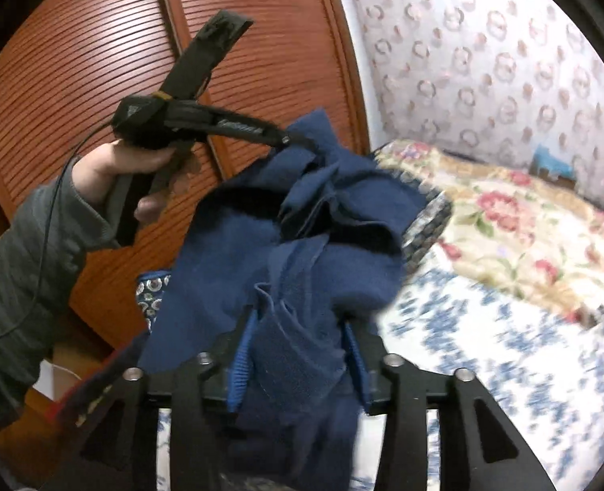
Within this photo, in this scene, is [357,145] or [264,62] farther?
[357,145]

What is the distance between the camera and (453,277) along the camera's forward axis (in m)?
0.227

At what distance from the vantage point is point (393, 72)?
1474mm

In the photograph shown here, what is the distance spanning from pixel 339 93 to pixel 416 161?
1.525 ft

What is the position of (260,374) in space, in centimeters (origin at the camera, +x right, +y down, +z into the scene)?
(-2.0, 6.1, 10.4)

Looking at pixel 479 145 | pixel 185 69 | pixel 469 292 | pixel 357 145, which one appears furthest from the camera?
pixel 479 145

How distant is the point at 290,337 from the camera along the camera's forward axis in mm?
104

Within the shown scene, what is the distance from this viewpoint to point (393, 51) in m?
1.342

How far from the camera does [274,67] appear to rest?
68.6 centimetres

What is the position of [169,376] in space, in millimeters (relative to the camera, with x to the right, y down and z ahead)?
(-47, 47, 70)

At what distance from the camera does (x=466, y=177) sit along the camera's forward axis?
2.909 ft

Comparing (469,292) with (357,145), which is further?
(357,145)

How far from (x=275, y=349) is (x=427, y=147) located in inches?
50.37

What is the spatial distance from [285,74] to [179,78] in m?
0.776

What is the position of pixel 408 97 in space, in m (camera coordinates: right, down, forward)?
(0.828, -1.151, 1.536)

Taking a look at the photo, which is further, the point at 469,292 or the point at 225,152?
the point at 225,152

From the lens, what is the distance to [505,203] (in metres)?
0.700

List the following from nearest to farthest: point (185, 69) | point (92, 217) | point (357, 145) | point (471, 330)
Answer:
point (185, 69), point (92, 217), point (471, 330), point (357, 145)

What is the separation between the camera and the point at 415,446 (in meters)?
0.042

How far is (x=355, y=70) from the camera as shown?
0.959 meters

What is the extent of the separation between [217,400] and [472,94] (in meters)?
1.962

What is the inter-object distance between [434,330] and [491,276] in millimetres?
446

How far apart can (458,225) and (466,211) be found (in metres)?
0.103
